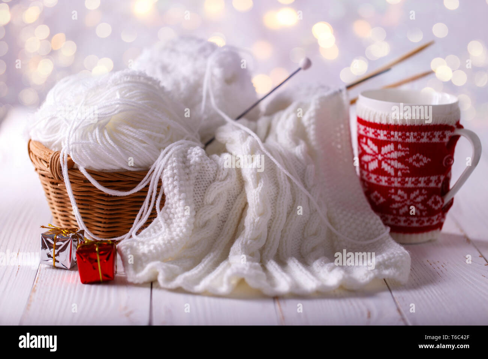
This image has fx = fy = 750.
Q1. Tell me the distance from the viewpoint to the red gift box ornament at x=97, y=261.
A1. Estimated at 53.4 centimetres.

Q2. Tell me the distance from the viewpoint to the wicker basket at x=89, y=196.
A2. Estimated at 58.2 centimetres.

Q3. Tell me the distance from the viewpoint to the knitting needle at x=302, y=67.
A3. Estimated at 66.0 centimetres.

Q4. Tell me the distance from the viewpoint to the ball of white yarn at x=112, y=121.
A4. Estimated at 58.1 centimetres.

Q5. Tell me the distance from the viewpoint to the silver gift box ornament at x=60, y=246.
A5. Estimated at 55.2 centimetres.

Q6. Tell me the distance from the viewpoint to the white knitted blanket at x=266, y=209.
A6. Estimated at 57.5 centimetres.

